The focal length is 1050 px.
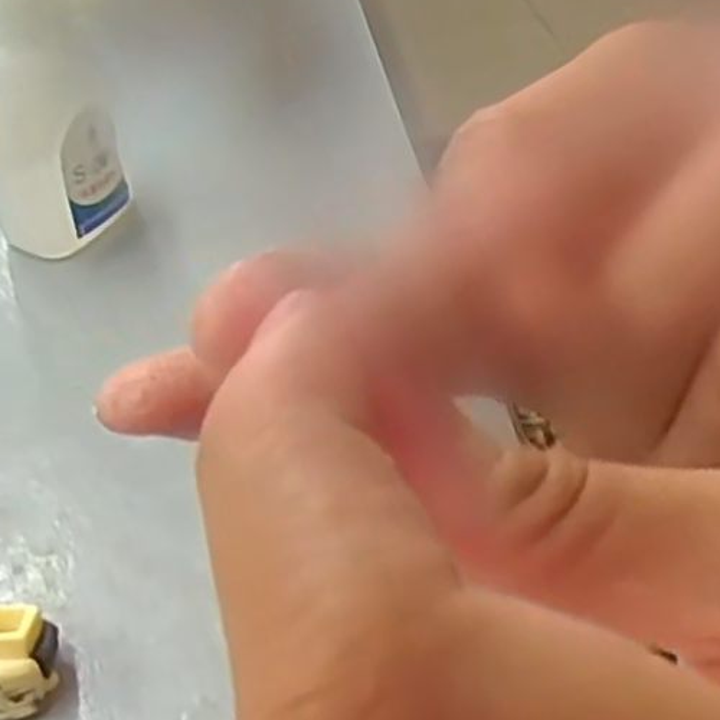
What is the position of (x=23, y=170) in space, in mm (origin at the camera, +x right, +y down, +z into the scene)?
(-75, -42, 228)

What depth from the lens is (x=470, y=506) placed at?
94 mm

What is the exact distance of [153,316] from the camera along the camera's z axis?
232mm

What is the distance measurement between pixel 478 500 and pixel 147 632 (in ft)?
0.32

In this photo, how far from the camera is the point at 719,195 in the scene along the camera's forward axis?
0.13 meters

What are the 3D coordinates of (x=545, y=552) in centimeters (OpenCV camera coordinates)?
(1.6, 1.7, 9.4)

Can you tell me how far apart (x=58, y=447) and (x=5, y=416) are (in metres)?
0.01

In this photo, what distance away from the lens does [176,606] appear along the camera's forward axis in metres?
0.18

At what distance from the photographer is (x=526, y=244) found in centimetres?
13.6

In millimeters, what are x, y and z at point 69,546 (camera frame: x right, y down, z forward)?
(-52, 33, 186)

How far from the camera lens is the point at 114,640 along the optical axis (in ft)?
0.57

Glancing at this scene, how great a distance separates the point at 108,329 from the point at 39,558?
0.199 feet

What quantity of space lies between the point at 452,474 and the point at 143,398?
0.06 meters

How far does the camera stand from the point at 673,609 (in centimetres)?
9.6

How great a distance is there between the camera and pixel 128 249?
249mm

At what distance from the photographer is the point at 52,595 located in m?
0.18
